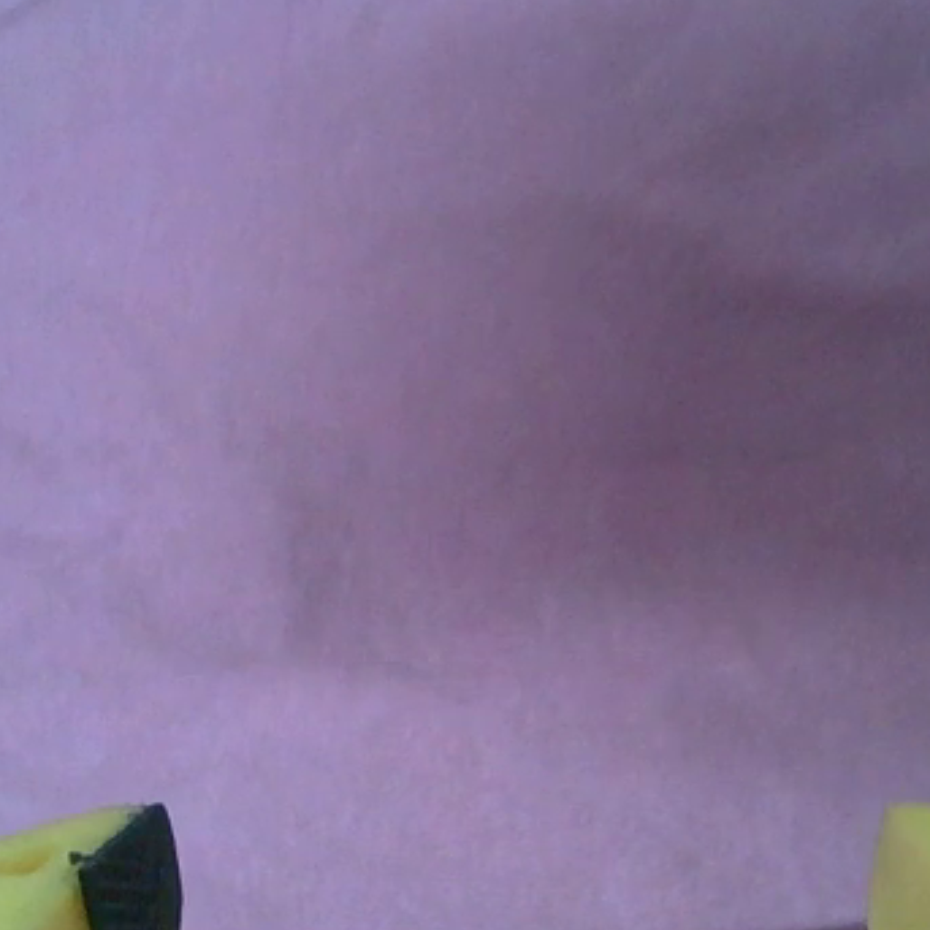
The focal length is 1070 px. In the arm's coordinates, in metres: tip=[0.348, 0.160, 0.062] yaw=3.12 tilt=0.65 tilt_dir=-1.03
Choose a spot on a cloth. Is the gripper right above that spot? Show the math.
Cloth: pixel (524, 397)
Spot straight below the gripper: (667, 752)
Gap right in the picture: about -0.020 m
Gap up in the picture: about 0.049 m
Picture right, in the arm's axes = (cos(yaw), sin(yaw)) = (cos(3.12), sin(3.12)) = (-1.000, 0.022)
Picture up, in the arm's axes = (-sin(yaw), cos(yaw)) = (-0.022, -1.000)
Move = gap right * picture right + gap up * picture up = -0.020 * (-1.000, 0.022) + 0.049 * (-0.022, -1.000) = (0.019, -0.049) m
Target = tip + move = (0.348, 0.160) + (0.019, -0.049) = (0.367, 0.111) m
Length of the move = sqrt(0.019^2 + (-0.049)^2) = 0.053 m
Lined up (within 0.02 m)? 0.053 >= 0.02, so no
